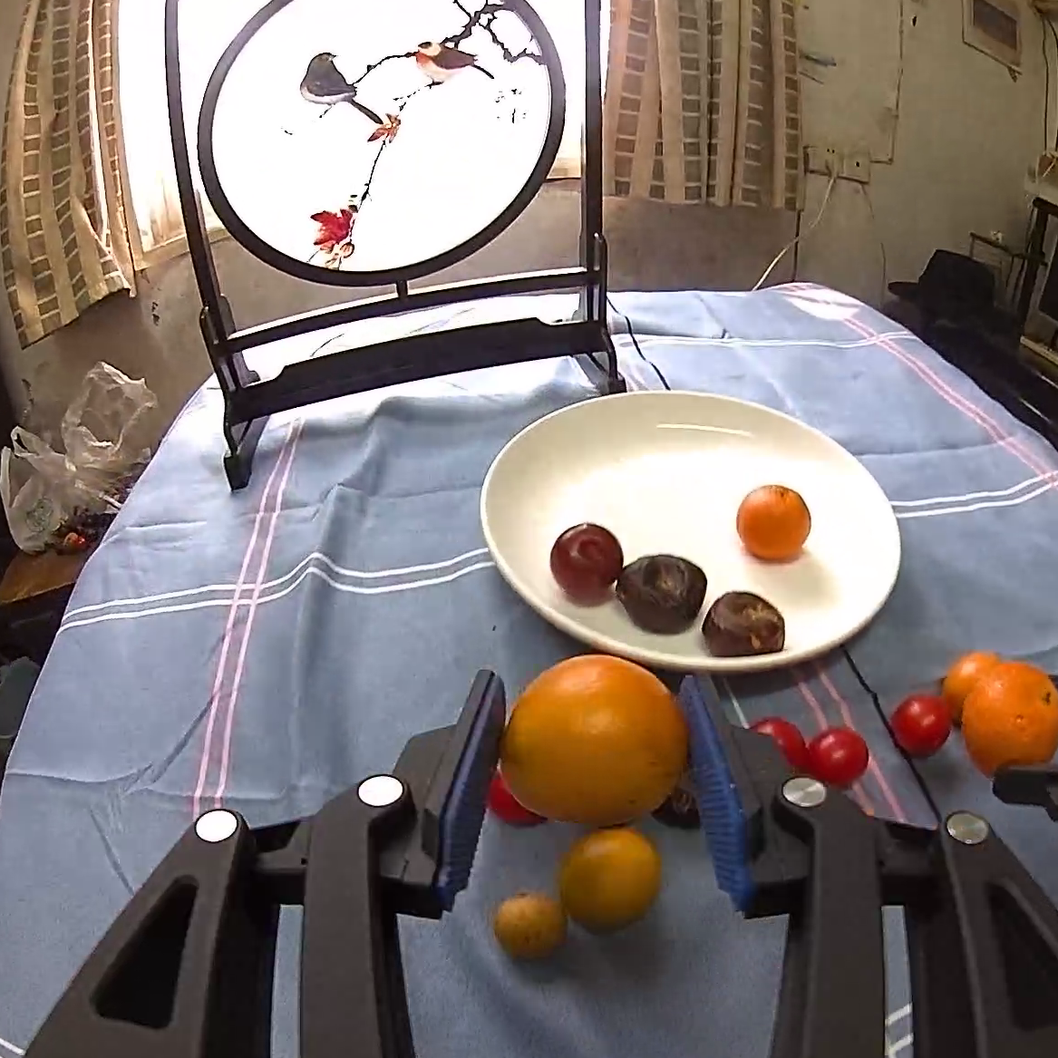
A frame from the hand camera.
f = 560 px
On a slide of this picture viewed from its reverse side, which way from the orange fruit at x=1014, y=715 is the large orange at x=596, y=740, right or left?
right
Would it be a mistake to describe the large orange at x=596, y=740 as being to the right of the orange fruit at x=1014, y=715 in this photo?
yes
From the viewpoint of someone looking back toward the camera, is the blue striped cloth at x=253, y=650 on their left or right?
right
